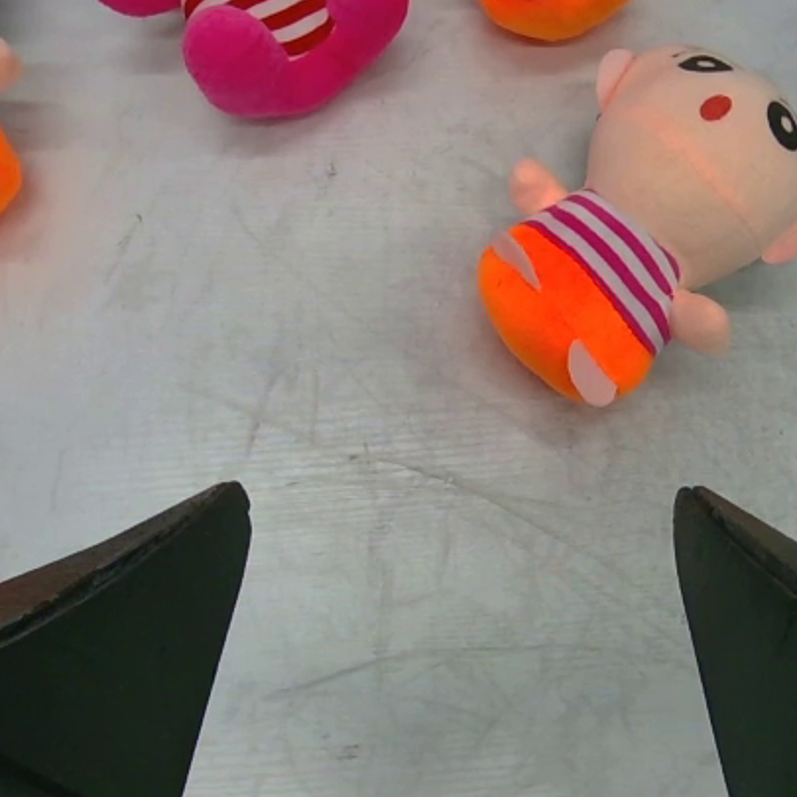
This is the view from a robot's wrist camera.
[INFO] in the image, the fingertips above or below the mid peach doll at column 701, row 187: Below.
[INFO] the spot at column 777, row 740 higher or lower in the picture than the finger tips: Lower.
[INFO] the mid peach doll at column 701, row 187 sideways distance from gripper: 3.5 inches right.
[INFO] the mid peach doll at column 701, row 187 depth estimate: 12.4 inches.
